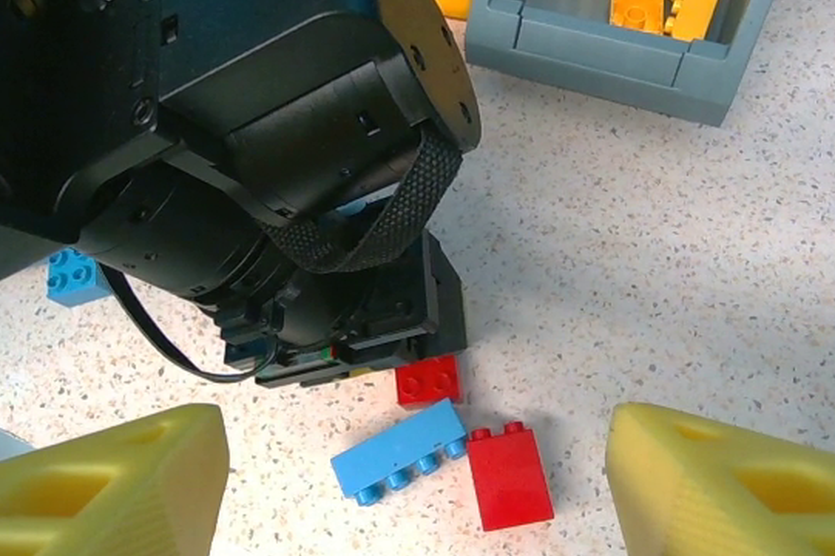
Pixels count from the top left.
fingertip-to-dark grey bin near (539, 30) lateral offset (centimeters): 7.3 to the right
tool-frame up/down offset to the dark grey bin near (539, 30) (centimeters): 1.2 up
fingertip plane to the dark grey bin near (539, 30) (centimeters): 28.7
